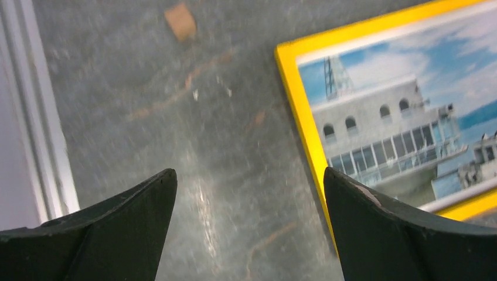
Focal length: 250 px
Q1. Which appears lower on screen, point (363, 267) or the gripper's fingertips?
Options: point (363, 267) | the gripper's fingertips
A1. point (363, 267)

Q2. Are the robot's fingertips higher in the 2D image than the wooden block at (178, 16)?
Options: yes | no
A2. no

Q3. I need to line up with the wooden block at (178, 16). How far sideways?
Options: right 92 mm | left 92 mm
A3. left 92 mm

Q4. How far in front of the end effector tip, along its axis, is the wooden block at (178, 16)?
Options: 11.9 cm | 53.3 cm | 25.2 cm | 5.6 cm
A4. 25.2 cm

